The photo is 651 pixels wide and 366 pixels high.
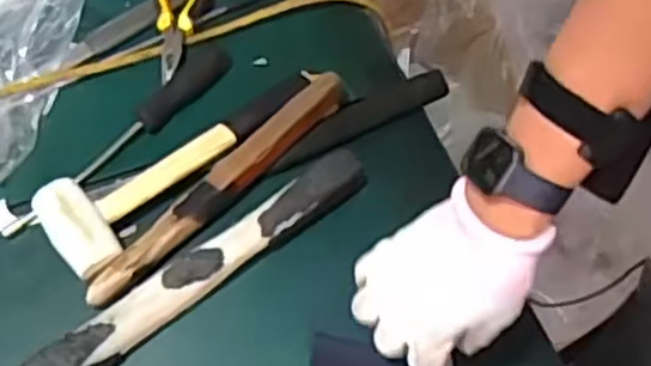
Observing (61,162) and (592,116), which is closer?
(592,116)

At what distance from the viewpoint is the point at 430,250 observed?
567mm

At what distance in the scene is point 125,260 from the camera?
0.663 metres

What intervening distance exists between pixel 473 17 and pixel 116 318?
0.819 metres

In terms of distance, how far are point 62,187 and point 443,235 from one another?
314 millimetres

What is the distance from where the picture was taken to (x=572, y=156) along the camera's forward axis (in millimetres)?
494

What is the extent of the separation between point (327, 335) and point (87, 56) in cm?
35.6

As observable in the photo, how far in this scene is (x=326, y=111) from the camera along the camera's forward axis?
742 mm

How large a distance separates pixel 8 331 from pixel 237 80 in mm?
304

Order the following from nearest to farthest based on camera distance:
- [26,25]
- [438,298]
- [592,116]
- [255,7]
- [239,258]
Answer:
[592,116] → [438,298] → [239,258] → [26,25] → [255,7]

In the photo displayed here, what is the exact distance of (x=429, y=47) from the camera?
1.351 meters

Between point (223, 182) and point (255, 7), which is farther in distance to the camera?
point (255, 7)

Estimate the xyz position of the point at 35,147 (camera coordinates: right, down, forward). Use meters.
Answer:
(-0.260, -0.032, 0.738)

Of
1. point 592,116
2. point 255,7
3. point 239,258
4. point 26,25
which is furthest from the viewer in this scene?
point 255,7

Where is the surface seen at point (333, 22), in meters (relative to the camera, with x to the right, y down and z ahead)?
(0.007, -0.156, 0.819)

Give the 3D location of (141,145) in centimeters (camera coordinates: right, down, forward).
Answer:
(-16.3, -3.4, 73.6)

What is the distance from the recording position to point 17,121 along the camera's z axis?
2.436ft

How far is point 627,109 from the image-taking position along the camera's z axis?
489mm

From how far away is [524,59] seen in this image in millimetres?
1176

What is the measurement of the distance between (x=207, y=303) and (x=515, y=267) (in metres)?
0.255

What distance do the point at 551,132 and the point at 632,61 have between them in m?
0.058

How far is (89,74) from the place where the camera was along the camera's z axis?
77.6 centimetres

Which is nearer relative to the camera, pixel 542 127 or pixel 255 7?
pixel 542 127
